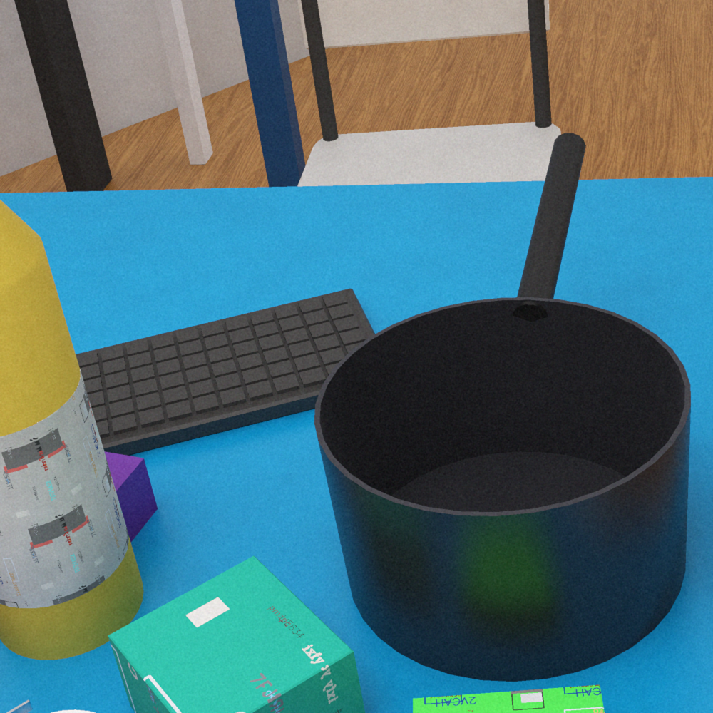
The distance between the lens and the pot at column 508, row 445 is 33.9 inches.
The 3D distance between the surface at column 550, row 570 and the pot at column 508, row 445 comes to 8.0 inches.
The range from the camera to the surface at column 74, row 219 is 49.1 inches.
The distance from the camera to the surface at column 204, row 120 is 139.2 inches.
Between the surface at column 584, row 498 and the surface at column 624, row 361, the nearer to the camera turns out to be the surface at column 584, row 498.
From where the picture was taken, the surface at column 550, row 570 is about 26.2 inches away.
